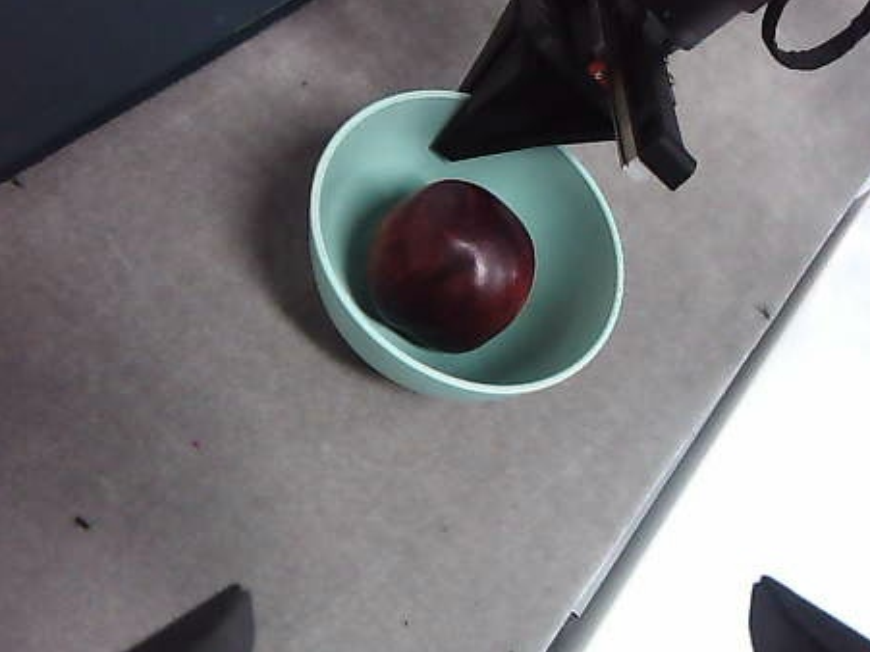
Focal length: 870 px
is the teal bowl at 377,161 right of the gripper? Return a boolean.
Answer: False
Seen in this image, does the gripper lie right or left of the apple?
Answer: right
